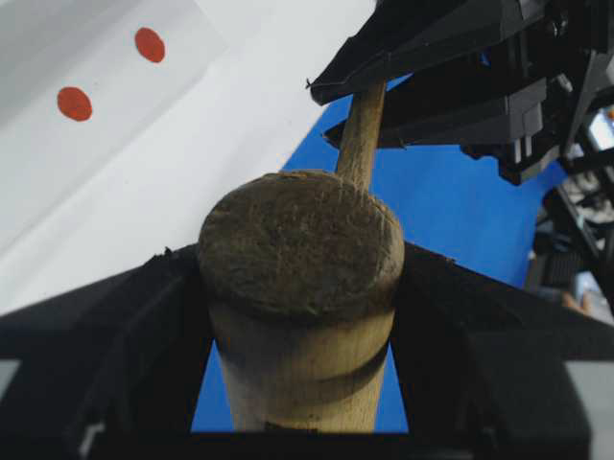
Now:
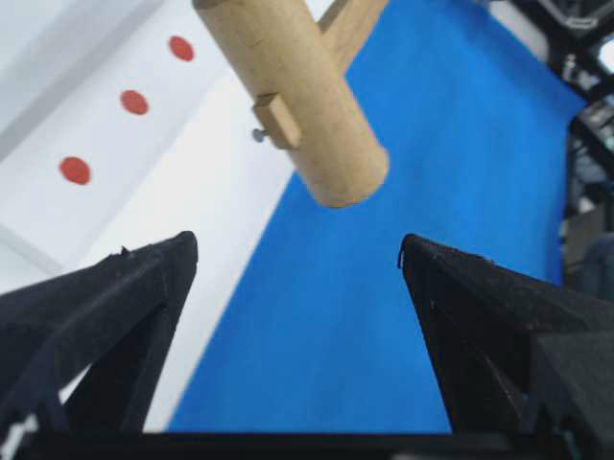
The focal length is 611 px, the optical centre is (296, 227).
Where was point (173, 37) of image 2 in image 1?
[143, 29]
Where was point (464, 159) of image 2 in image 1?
[433, 223]
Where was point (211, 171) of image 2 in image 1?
[150, 201]
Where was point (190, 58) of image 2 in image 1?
[155, 62]
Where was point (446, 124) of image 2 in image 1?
[423, 181]
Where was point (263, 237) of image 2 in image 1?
hidden
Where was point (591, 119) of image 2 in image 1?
[565, 197]
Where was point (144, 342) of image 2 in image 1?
on the gripper
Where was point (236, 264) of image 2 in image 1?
hidden
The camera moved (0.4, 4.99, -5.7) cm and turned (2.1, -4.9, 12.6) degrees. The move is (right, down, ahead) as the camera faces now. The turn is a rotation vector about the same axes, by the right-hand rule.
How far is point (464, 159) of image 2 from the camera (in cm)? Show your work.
Match in image 1: (433, 223)
Lens distortion: small
With the camera's turn undone = (433, 223) rotated by (-2.1, 4.9, -12.6) degrees = (487, 209)
Disparity in y = 209 - 159 = 50 px
Pixels from centre = 209 - 227 = -18 px
Depth = (focal length * move down - pixels from centre * move ahead) / disparity = (611 * 4.99 - (-18) * (-5.7)) / 50 = (3048.89 - 102.6) / 50 = 2946.29 / 50 = 58.9 cm
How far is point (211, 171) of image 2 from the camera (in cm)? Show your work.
Match in image 1: (150, 201)
Lens distortion: small
With the camera's turn undone = (150, 201) rotated by (-2.1, 4.9, -12.6) degrees = (204, 250)
Disparity in y = 250 - 171 = 79 px
Pixels from centre = 250 - 227 = 23 px
Depth = (focal length * move down - pixels from centre * move ahead) / disparity = (611 * 4.99 - 23 * (-5.7)) / 79 = (3048.89 - (-131.1)) / 79 = 3179.99 / 79 = 40.3 cm
